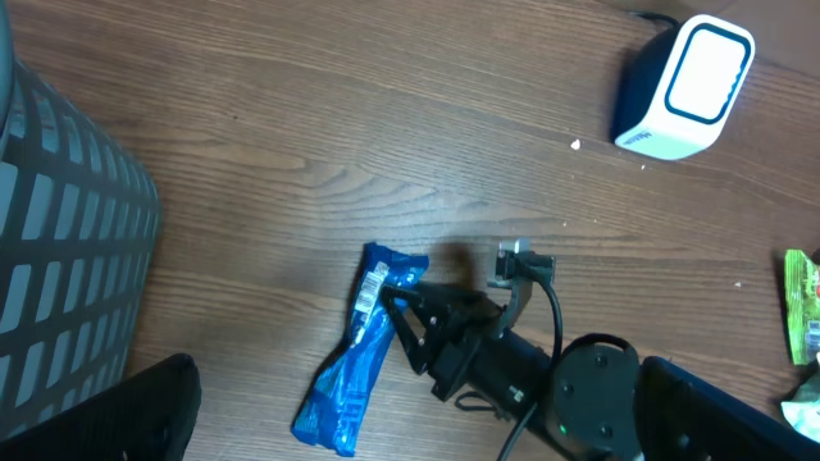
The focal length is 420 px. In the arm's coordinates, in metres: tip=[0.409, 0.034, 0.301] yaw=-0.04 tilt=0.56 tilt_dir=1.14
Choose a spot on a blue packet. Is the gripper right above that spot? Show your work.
Blue packet: pixel (335, 407)
Spot straight below the gripper: (334, 285)
Error right in the picture ≈ 0.002 m
Error up in the picture ≈ -0.104 m
Picture right, in the arm's axes = (cos(yaw), sin(yaw)) = (cos(-0.04), sin(-0.04)) = (0.999, -0.040)
Picture up, in the arm's axes = (-sin(yaw), cos(yaw)) = (0.040, 0.999)
Move = error right × picture right + error up × picture up = 0.002 × (0.999, -0.040) + (-0.104) × (0.040, 0.999) = (-0.002, -0.104) m
Goal = tip + move = (0.409, 0.034) + (-0.002, -0.104) = (0.407, -0.070) m
Length of the move = √((-0.002)² + (-0.104)²) = 0.104 m
Lined up (within 0.02 m)? 0.104 ≥ 0.02, so no
